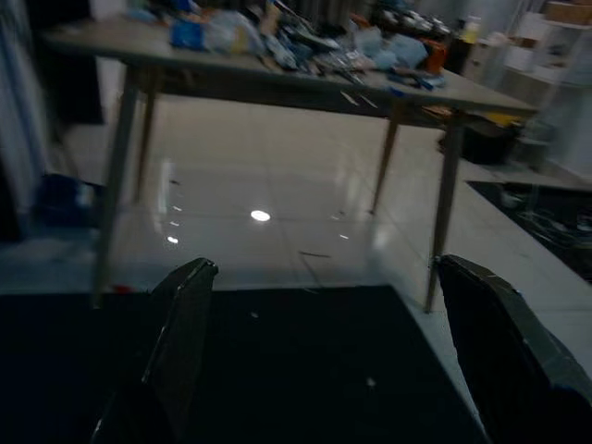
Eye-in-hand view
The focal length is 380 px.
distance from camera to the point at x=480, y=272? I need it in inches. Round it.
I'd estimate 4 inches.
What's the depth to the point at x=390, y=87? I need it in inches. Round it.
Close to 34 inches.
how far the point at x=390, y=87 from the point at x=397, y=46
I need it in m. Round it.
I get 0.30 metres.
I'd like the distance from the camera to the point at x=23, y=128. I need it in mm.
The depth is 1157 millimetres.
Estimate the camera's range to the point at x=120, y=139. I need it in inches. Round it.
35 inches.
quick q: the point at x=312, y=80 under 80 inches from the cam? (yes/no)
yes
